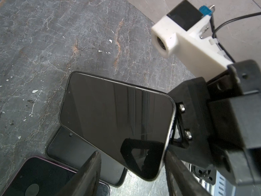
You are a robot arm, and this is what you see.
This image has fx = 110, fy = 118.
the black phone at <112, 117> width, estimated: 7.2 centimeters
